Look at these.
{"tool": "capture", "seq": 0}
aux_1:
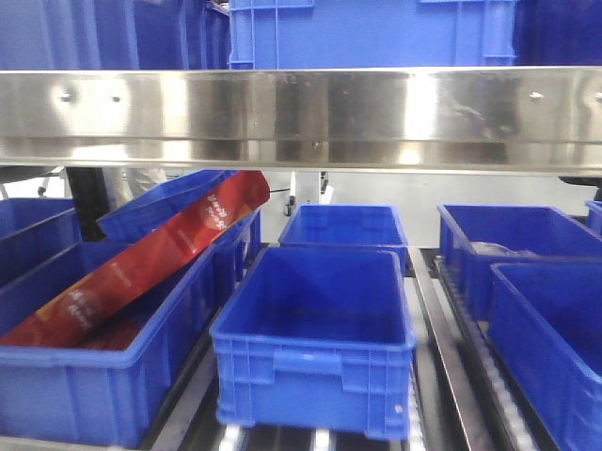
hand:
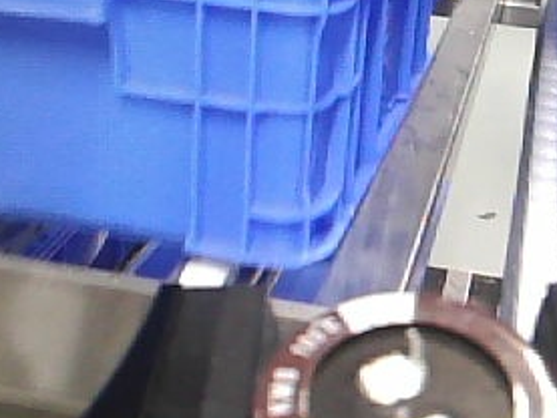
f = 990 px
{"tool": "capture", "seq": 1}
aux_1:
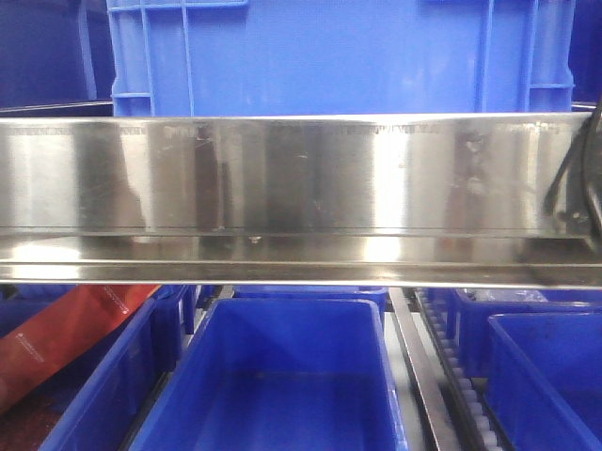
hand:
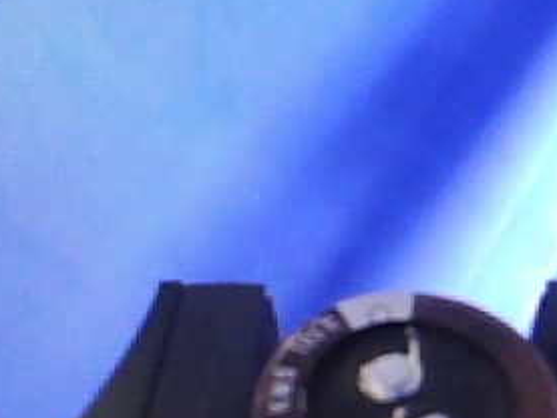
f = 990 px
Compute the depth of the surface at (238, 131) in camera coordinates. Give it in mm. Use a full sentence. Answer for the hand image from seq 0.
By my estimate, the surface at (238, 131) is 463 millimeters from the camera.
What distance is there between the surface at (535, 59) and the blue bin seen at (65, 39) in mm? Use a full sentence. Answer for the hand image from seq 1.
Taking depth into account, the surface at (535, 59) and the blue bin seen at (65, 39) are 163 millimeters apart.
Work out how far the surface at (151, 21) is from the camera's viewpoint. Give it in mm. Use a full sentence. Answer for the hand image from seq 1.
By my estimate, the surface at (151, 21) is 345 millimeters from the camera.
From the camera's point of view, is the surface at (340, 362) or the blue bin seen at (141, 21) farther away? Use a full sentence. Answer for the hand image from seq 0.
Between the blue bin seen at (141, 21) and the surface at (340, 362), the greater distance from the camera belongs to the blue bin seen at (141, 21).
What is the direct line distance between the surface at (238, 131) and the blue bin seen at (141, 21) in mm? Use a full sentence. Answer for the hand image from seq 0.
The segment joining the surface at (238, 131) and the blue bin seen at (141, 21) has a length of 66 millimeters.
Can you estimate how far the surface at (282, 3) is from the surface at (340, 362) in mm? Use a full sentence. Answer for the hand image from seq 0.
The 3D distance between the surface at (340, 362) and the surface at (282, 3) comes to 350 millimeters.
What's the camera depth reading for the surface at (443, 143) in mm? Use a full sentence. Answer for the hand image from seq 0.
The distance between the lens and the surface at (443, 143) is 611 millimeters.
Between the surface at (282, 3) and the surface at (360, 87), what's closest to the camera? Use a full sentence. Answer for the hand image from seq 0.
Weighing the surface at (282, 3) against the surface at (360, 87) for camera distance, the nearer is the surface at (282, 3).
